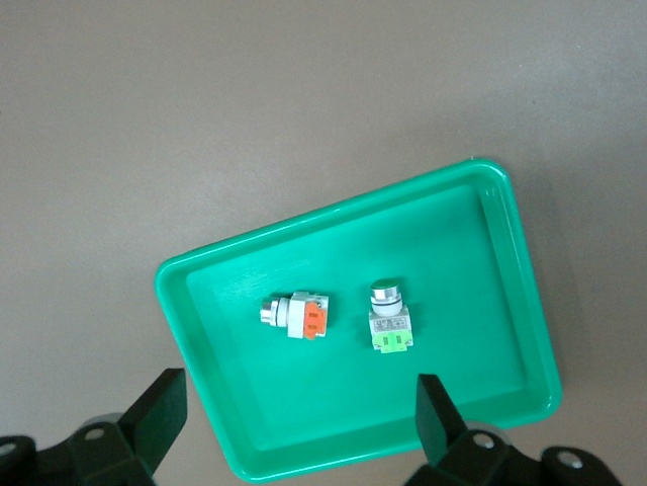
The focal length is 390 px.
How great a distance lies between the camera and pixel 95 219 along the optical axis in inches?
15.30

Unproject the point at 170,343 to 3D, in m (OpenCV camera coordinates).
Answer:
(-0.164, 0.101, 0.408)

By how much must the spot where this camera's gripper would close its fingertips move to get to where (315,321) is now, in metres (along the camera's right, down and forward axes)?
(0.000, 0.006, 0.197)

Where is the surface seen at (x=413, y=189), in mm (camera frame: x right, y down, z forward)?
(75, -49, 337)

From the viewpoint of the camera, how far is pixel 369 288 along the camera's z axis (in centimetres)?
38.1

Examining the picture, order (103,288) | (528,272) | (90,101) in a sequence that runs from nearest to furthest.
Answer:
(528,272) → (90,101) → (103,288)

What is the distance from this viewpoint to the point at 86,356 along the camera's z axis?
1.374 feet

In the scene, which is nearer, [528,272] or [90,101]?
[528,272]

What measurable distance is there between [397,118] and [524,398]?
292 mm

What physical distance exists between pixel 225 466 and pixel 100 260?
0.260 meters

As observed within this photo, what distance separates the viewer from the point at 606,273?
14.17 inches

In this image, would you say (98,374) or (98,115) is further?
(98,374)

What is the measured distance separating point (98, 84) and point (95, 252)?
162 mm

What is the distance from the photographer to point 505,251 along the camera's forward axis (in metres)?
0.349

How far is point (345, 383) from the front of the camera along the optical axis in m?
0.402

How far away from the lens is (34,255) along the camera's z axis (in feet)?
1.316

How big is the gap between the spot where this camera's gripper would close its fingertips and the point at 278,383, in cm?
26.0

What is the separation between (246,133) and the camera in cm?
36.2

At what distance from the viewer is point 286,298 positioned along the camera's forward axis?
375mm

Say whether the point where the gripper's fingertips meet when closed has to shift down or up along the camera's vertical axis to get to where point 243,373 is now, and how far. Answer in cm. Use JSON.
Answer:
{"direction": "down", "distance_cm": 6.9}

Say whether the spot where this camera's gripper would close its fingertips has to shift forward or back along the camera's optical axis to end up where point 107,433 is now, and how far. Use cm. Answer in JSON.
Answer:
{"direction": "back", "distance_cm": 6.0}

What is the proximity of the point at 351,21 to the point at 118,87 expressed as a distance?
0.222 meters

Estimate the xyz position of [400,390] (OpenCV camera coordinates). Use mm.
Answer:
(75, 145, 398)

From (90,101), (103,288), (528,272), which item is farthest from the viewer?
(103,288)

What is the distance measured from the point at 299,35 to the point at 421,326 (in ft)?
0.952

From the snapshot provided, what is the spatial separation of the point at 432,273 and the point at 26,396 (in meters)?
0.461

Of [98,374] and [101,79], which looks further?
[98,374]
